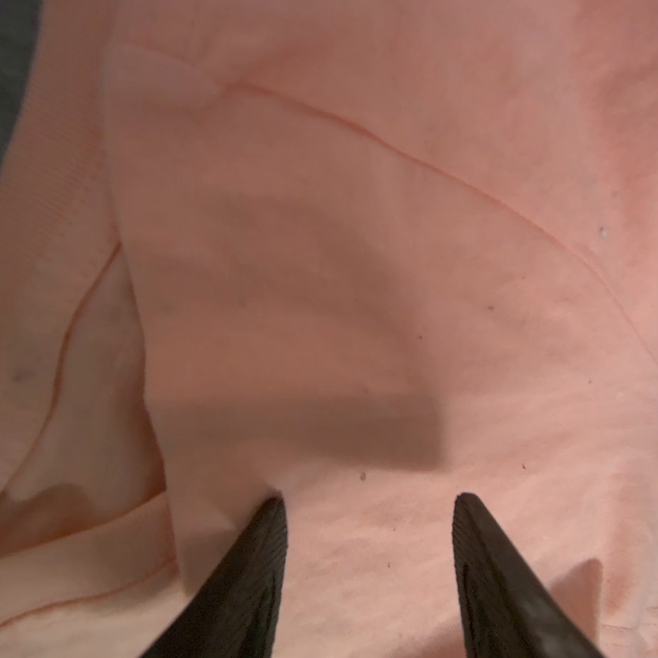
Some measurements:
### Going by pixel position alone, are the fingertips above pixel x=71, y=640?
Yes.

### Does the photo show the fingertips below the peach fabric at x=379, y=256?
Yes.

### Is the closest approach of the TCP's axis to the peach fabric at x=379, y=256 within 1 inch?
No.

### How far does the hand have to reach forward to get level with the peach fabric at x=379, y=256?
2.7 centimeters.

